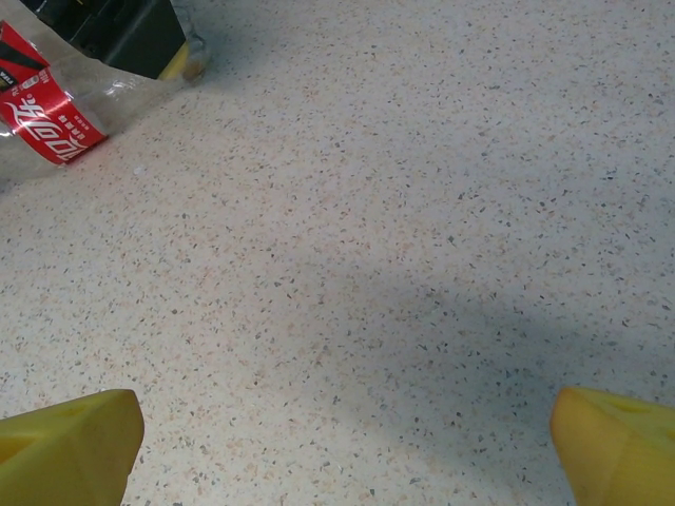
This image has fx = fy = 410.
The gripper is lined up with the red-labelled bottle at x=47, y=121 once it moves 22.6 centimetres to the left and 2.7 centimetres up.
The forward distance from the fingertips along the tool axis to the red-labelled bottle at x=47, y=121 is 25.7 centimetres.
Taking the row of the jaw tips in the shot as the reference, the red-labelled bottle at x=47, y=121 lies above it.
